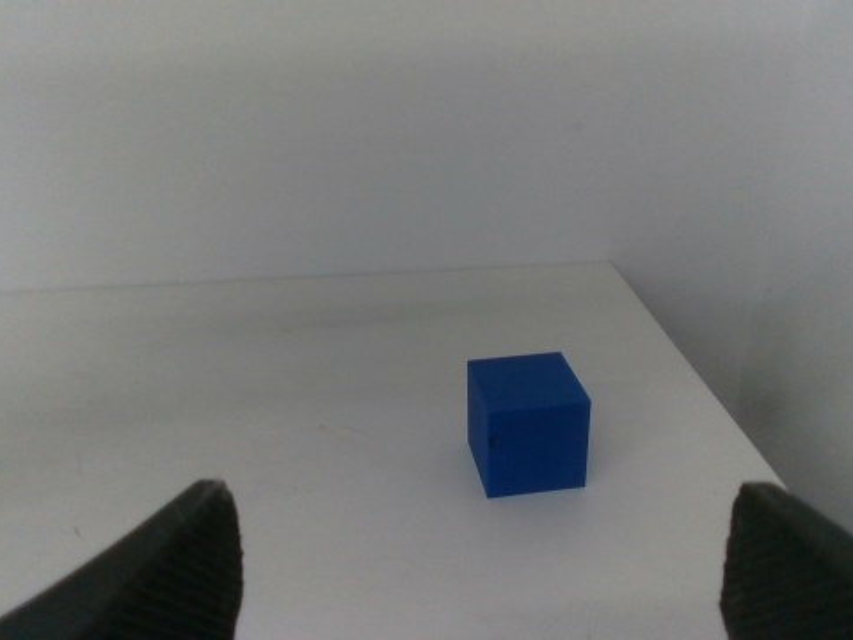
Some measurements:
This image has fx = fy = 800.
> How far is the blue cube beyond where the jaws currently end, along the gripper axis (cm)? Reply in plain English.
About 24.6 cm along the axis.
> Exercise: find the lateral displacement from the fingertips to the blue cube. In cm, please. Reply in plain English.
Close to 3.2 cm to the right.
